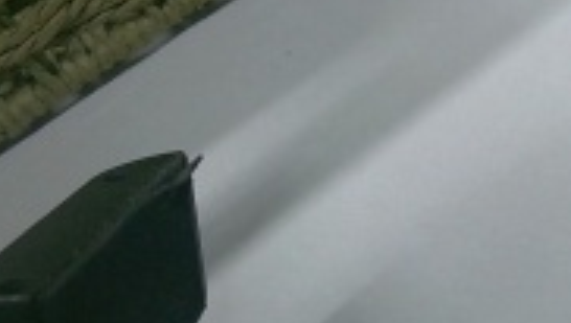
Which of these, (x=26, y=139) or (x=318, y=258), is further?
(x=26, y=139)

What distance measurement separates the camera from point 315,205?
130mm

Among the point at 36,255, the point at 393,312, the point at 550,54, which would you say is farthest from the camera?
the point at 550,54

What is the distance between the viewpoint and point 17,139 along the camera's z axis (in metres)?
0.155

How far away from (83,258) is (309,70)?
3.29 inches

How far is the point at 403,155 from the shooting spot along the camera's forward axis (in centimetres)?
13.2

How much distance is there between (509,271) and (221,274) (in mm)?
52

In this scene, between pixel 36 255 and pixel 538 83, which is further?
pixel 538 83

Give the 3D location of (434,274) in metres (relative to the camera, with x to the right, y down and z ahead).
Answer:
(0.026, 0.020, 0.117)

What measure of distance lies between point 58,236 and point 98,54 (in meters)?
0.079

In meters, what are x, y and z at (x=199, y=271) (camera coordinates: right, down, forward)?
(-0.012, 0.016, 0.099)

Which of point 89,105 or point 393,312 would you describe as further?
point 89,105

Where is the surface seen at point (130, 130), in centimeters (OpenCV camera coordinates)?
(-3.1, -0.6, 15.0)

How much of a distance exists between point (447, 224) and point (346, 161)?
0.95 inches

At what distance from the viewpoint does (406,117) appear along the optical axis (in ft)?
0.448

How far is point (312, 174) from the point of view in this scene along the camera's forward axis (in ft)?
0.441

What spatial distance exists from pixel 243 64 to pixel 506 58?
0.056m

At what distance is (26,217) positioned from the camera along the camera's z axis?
14.3 cm

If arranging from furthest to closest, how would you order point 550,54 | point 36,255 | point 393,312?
point 550,54 > point 393,312 > point 36,255

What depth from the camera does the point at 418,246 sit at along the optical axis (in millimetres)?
120

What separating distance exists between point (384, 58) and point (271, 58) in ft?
0.080

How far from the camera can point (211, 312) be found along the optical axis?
12.3 cm

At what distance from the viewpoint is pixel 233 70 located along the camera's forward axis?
0.503ft
